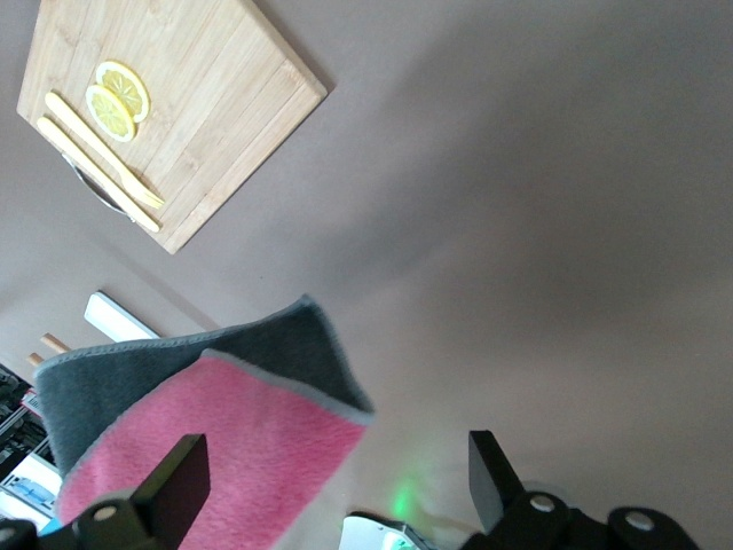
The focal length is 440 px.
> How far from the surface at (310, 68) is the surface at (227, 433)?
Approximately 292 millimetres.
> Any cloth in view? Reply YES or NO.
YES.
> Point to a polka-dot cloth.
I can't spot any polka-dot cloth.
